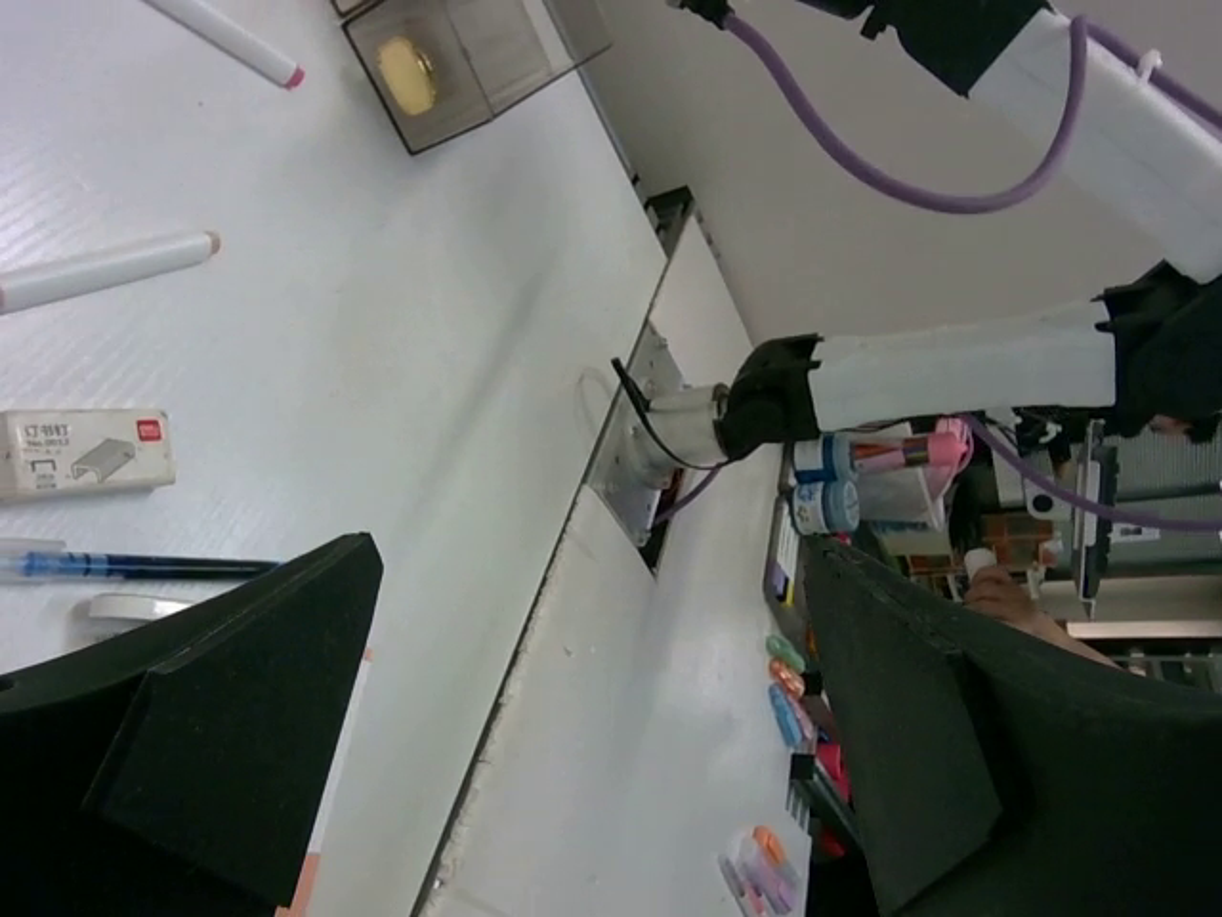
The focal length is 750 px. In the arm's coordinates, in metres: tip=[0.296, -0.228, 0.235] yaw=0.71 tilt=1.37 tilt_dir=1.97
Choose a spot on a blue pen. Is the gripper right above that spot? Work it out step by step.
Blue pen: at (134, 566)
Where the gripper would land: (72, 631)
Offset right in the image ≈ 0.014 m
Offset up in the image ≈ 0.025 m
Image right, in the arm's axes = (cos(yaw), sin(yaw)) = (cos(0.71), sin(0.71)) = (0.758, 0.652)
Image up, in the arm's axes = (-sin(yaw), cos(yaw)) = (-0.652, 0.758)
Move = offset right × image right + offset up × image up = 0.014 × (0.758, 0.652) + 0.025 × (-0.652, 0.758) = (-0.006, 0.028) m
Target = tip + move = (0.296, -0.228) + (-0.006, 0.028) = (0.290, -0.200) m
Distance to move = √((-0.006)² + 0.028²) = 0.029 m
Lined up (within 0.02 m)? 0.029 ≥ 0.02, so no
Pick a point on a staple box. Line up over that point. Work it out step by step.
Staple box: at (88, 453)
Where the gripper would land: (72, 631)
Offset right in the image ≈ -0.014 m (measured parallel to the ground, though from here the point appears right of the landing spot)
Offset up in the image ≈ 0.061 m
Image right, in the arm's axes = (cos(yaw), sin(yaw)) = (cos(0.71), sin(0.71)) = (0.758, 0.652)
Image up, in the arm's axes = (-sin(yaw), cos(yaw)) = (-0.652, 0.758)
Move = offset right × image right + offset up × image up = -0.014 × (0.758, 0.652) + 0.061 × (-0.652, 0.758) = (-0.050, 0.037) m
Target = tip + move = (0.296, -0.228) + (-0.050, 0.037) = (0.246, -0.191) m
Distance to move = √((-0.050)² + 0.037²) = 0.062 m
Lined up already (within 0.02 m)? 0.062 ≥ 0.02, so no
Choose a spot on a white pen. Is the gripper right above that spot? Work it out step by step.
White pen: at (107, 272)
Where the gripper would land: (72, 631)
Offset right in the image ≈ -0.020 m (measured parallel to the ground, though from here the point appears right of the landing spot)
Offset up in the image ≈ 0.137 m
Image right, in the arm's axes = (cos(yaw), sin(yaw)) = (cos(0.71), sin(0.71)) = (0.758, 0.652)
Image up, in the arm's axes = (-sin(yaw), cos(yaw)) = (-0.652, 0.758)
Move = offset right × image right + offset up × image up = -0.020 × (0.758, 0.652) + 0.137 × (-0.652, 0.758) = (-0.104, 0.091) m
Target = tip + move = (0.296, -0.228) + (-0.104, 0.091) = (0.192, -0.137) m
Distance to move = √((-0.104)² + 0.091²) = 0.138 m
Lined up (within 0.02 m)? 0.138 ≥ 0.02, so no
